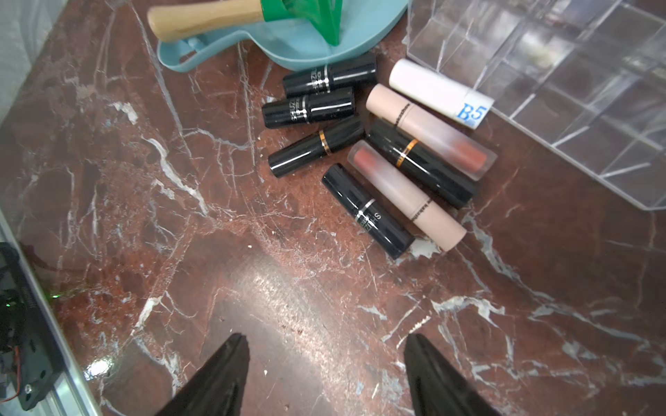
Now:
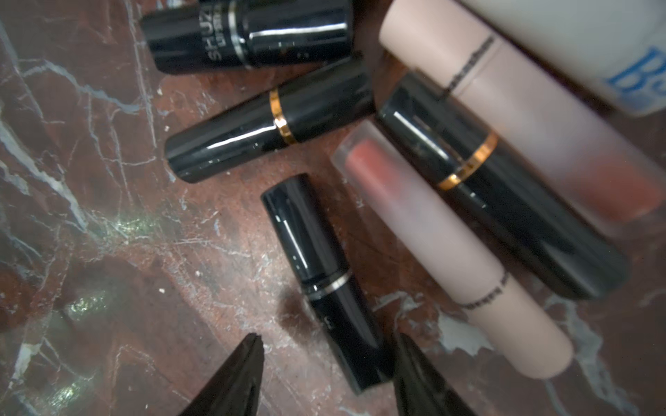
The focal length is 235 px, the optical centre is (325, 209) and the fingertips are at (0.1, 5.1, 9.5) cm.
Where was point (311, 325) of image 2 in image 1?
[339, 254]
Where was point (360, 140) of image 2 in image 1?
[360, 148]
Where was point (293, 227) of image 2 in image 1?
[340, 186]
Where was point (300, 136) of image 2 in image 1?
[332, 149]
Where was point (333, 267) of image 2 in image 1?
[363, 198]
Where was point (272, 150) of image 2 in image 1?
[319, 157]
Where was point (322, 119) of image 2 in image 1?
[342, 141]
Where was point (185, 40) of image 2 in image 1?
[282, 112]
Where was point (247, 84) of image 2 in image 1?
[305, 131]
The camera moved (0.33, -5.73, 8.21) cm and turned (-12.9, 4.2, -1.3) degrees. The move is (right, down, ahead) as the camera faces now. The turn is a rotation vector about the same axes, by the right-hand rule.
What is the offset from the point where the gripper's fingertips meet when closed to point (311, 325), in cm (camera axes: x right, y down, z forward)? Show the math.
Same point in image 1: (339, 254)
Lens distortion: small
Without the rotation = (339, 254) rotated by (12.9, -4.2, 1.3) degrees = (321, 201)
Shift in y = 201 - 325 = -124 px
Pixels from centre = 201 - 209 = -8 px
Depth = (focal length * move down - pixels from centre * move ahead) / shift = (235 * (-5.73) - (-8) * 8.21) / (-124) = (-1346.55 - (-65.68)) / (-124) = -1280.87 / (-124) = 10.3 cm
Right of the camera ~ -0.6 cm
Down from the camera ~ 4.8 cm
From the fingertips = (right, down, depth) - fingertips = (-0.6, 4.8, 10.3) - (0.1, 5.1, 9.5) = (-0.7, -0.3, 0.8) cm
If I closed now, would that point be between the fingertips? maybe
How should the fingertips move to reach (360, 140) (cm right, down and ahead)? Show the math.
Same point in image 1: (360, 148)
Lens distortion: small, but non-square pixels can throw off triangulation
Depth by eye ~ 7.6 cm
Right of the camera = (x - centre x) * depth / focal length = (360 - 325) * 7.6 / 235 = 1.1 cm
Down from the camera = (y - centre y) * depth / focal length = (140 - 209) * 7.6 / 235 = -2.2 cm
From the fingertips = (right, down, depth) - fingertips = (1.1, -2.2, 7.6) - (0.1, 5.1, 9.5) = (1.0, -7.3, -1.9) cm
If I closed now, would that point be between the fingertips? no
